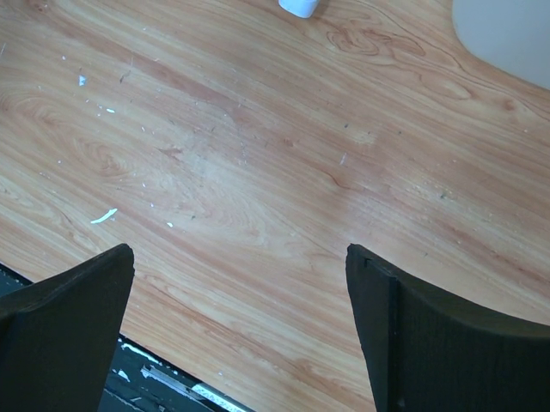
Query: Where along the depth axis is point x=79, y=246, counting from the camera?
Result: Roughly 37.7 cm
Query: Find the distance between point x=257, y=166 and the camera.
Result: Roughly 34.2 cm
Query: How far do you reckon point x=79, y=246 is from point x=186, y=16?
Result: Roughly 25.4 cm
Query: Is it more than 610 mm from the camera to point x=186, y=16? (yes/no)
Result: No
